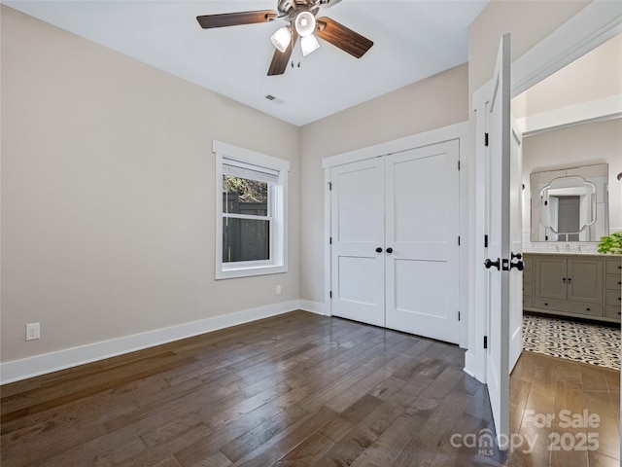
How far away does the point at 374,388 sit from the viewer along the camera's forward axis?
2.02 meters

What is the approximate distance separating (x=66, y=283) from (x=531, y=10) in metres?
3.81

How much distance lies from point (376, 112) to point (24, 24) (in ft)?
10.6

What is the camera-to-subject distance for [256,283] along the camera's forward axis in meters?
3.77

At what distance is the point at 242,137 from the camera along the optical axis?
3643 millimetres

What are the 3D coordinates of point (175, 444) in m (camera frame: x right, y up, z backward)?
(-0.69, -1.07, -1.48)

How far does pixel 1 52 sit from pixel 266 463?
3228 mm

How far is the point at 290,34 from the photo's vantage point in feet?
6.27

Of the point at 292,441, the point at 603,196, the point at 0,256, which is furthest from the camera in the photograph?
the point at 603,196

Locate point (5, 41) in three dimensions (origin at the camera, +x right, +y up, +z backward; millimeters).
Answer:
(-2235, 1404, -2121)

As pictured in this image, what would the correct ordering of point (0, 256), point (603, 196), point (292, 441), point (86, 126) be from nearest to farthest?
point (292, 441) → point (0, 256) → point (86, 126) → point (603, 196)

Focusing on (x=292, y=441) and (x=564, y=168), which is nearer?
(x=292, y=441)

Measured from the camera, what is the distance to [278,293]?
159 inches

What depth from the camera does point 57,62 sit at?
92.3 inches

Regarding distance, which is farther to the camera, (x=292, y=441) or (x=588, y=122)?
(x=588, y=122)

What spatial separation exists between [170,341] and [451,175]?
3282 mm

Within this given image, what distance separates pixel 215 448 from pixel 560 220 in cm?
508

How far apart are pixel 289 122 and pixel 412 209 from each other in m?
2.21

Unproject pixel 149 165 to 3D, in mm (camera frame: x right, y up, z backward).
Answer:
(-1589, 663, -2848)

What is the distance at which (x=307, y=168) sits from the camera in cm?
425

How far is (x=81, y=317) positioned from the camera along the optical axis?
244cm

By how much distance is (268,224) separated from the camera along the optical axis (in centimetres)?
414
